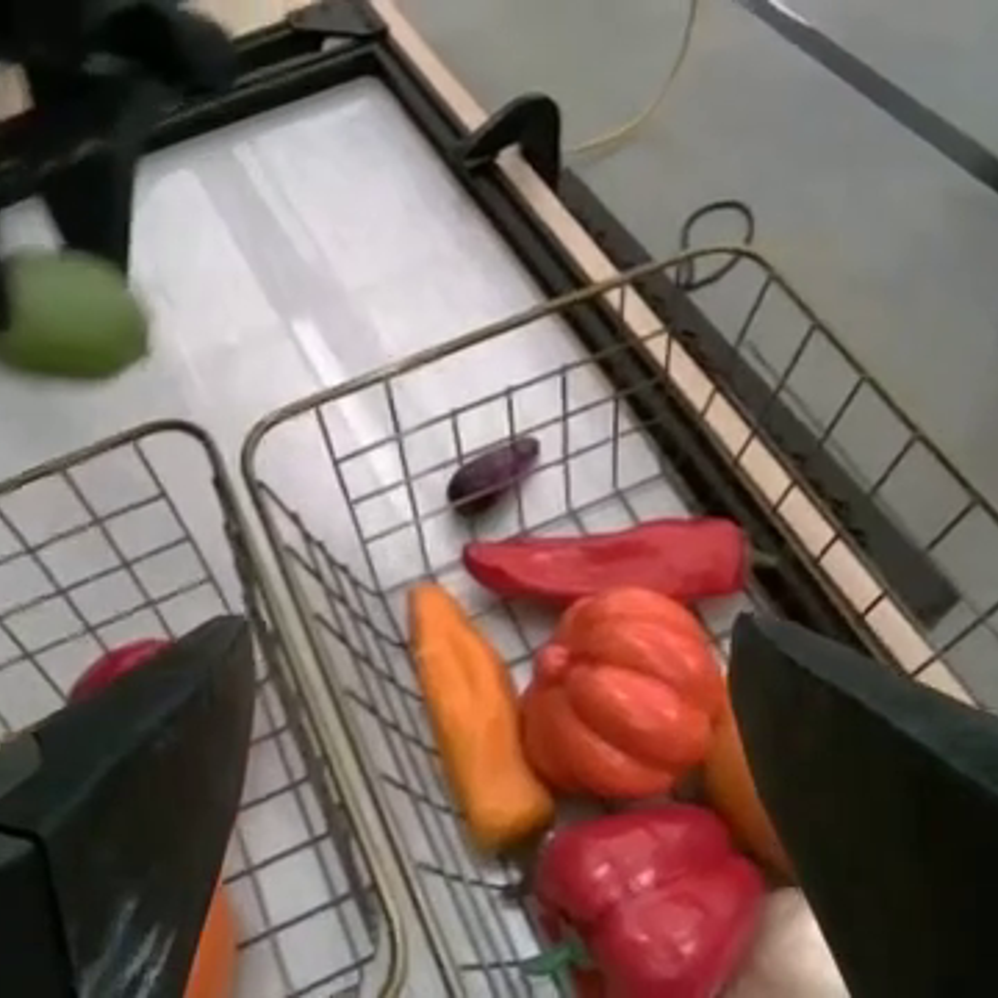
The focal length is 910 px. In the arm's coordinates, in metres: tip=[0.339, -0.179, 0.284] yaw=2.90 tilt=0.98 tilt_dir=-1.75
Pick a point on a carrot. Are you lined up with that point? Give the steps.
Carrot: at (464, 677)
Spot straight below the gripper: (504, 994)
Offset right in the image ≈ -0.011 m
Offset up in the image ≈ 0.114 m
Image right, in the arm's axes = (cos(yaw), sin(yaw)) = (cos(2.90), sin(2.90)) = (-0.971, 0.239)
Image up, in the arm's axes = (-sin(yaw), cos(yaw)) = (-0.239, -0.971)
Move = offset right · image right + offset up · image up = -0.011 · (-0.971, 0.239) + 0.114 · (-0.239, -0.971) = (-0.017, -0.113) m
Goal = tip + move = (0.339, -0.179) + (-0.017, -0.113) = (0.322, -0.292) m
Length of the move = √((-0.017)² + (-0.113)²) = 0.114 m
Lined up (within 0.02 m)? 0.114 ≥ 0.02, so no
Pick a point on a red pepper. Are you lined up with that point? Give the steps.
Red pepper: at (650, 888)
Spot straight below the gripper: (504, 994)
Offset right in the image ≈ 0.049 m
Offset up in the image ≈ 0.023 m
Image right, in the arm's axes = (cos(yaw), sin(yaw)) = (cos(2.90), sin(2.90)) = (-0.971, 0.239)
Image up, in the arm's axes = (-sin(yaw), cos(yaw)) = (-0.239, -0.971)
Move = offset right · image right + offset up · image up = 0.049 · (-0.971, 0.239) + 0.023 · (-0.239, -0.971) = (-0.053, -0.011) m
Goal = tip + move = (0.339, -0.179) + (-0.053, -0.011) = (0.286, -0.190) m
Length of the move = √((-0.053)² + (-0.011)²) = 0.054 m
Lined up (within 0.02 m)? 0.054 ≥ 0.02, so no
